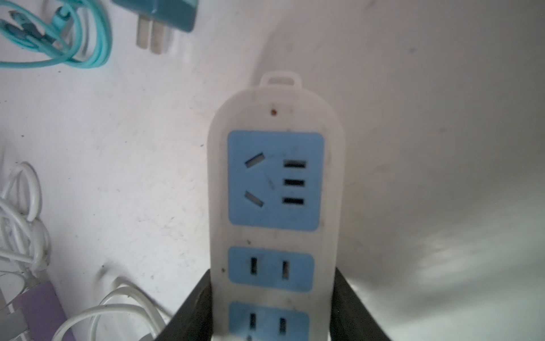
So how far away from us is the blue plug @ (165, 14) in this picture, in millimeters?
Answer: 97 millimeters
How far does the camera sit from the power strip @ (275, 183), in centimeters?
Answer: 6.8 centimeters
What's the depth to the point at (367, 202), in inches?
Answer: 3.5 inches
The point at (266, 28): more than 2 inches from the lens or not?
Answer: Yes
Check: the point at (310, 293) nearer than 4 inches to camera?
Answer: Yes
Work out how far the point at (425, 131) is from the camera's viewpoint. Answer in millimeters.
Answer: 75 millimeters
